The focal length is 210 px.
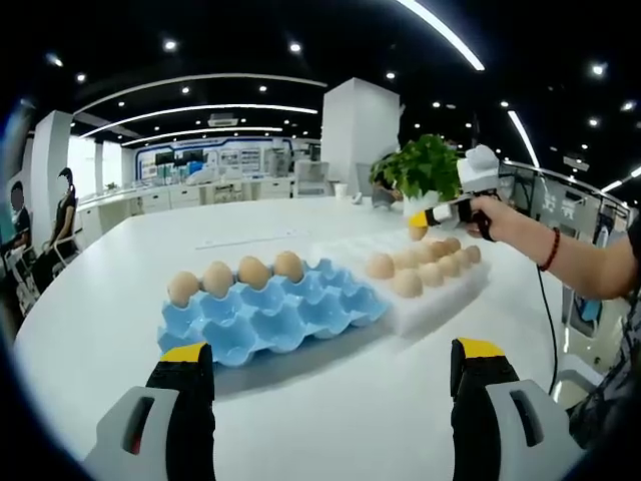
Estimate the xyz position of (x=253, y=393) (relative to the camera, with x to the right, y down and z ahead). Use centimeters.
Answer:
(-6.2, 12.3, 13.9)

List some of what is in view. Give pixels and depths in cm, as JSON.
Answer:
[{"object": "blue egg tray", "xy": [270, 319], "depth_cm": 19.3}, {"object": "white tray", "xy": [441, 294], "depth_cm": 24.1}]

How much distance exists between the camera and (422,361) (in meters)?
0.178

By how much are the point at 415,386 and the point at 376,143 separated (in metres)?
3.743

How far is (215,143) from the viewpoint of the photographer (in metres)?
5.251

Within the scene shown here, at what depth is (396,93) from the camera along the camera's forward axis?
3214mm

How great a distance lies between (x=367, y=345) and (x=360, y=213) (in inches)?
26.59

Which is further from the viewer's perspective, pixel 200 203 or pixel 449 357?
pixel 200 203

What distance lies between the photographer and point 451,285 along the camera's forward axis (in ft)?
0.855

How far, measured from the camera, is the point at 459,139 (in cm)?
414.5

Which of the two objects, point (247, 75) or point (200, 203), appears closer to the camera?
point (200, 203)

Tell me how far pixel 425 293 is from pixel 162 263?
469 mm

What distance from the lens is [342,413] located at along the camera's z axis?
128 mm

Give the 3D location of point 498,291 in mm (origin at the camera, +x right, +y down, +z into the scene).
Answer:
(319, 85, 297)

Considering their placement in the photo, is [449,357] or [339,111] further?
[339,111]

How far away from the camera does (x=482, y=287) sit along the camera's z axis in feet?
1.032

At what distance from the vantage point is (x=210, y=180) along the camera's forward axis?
2423 millimetres

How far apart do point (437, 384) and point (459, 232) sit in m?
0.672
